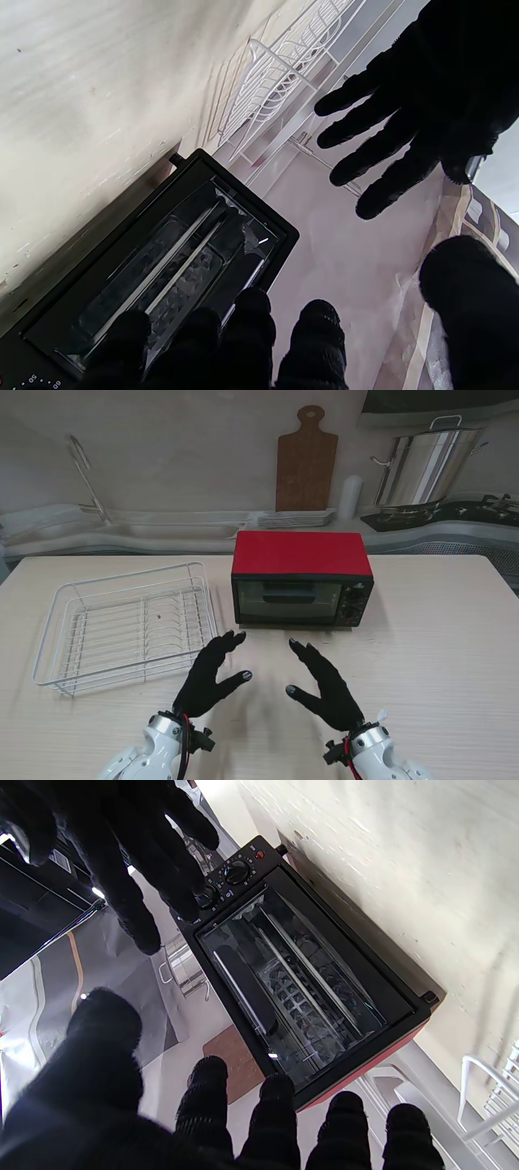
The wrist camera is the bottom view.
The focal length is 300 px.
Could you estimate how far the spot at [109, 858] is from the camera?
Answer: 0.190 m.
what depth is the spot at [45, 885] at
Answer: 3.977 m.
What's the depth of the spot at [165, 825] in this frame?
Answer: 0.202 m.
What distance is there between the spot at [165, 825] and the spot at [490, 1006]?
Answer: 0.293 m.
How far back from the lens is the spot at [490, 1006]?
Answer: 0.240 m.
